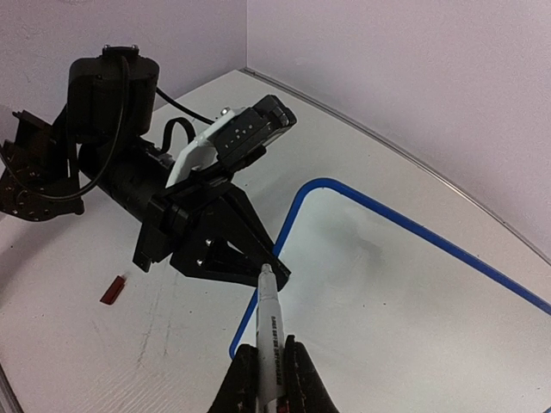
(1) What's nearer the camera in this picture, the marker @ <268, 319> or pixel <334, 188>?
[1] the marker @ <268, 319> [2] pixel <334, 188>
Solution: [1]
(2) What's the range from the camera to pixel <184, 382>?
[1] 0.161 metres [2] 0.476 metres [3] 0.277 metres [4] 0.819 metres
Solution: [3]
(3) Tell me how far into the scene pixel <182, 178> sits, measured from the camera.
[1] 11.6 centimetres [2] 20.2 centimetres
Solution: [2]
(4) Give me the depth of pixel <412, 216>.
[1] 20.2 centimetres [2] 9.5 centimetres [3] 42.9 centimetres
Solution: [3]
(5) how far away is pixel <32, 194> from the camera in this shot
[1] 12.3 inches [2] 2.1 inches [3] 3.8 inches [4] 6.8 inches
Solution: [4]
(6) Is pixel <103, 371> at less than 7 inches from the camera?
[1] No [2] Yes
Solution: [1]
